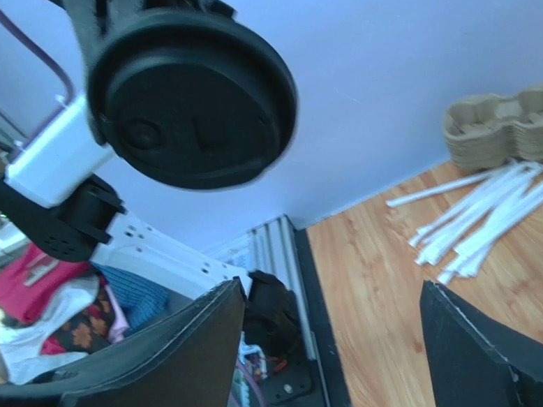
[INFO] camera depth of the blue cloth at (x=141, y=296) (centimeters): 91.7
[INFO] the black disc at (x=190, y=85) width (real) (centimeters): 7.9
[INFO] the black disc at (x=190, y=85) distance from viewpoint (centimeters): 17.2
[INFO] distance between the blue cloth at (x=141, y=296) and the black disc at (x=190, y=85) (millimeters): 837
